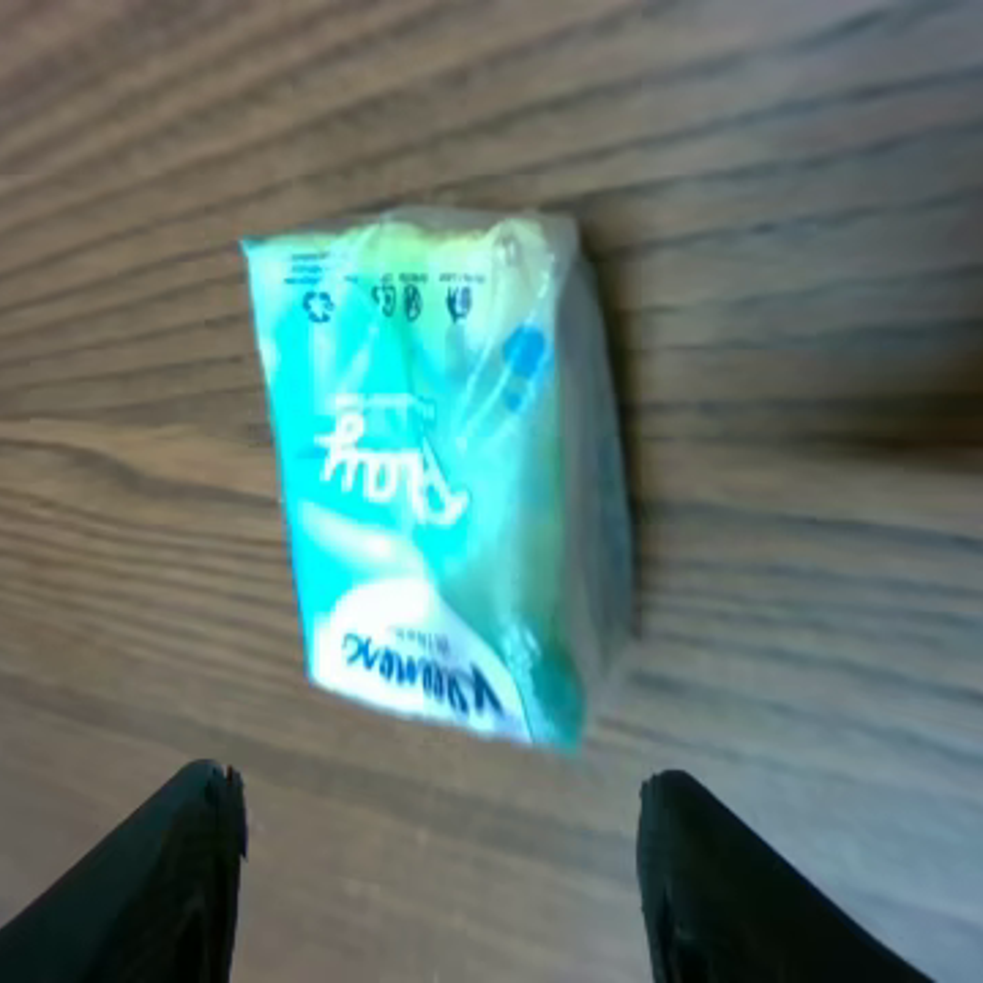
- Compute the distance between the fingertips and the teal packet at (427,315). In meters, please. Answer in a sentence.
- The gap between the jaw tips and the teal packet is about 0.059 metres.
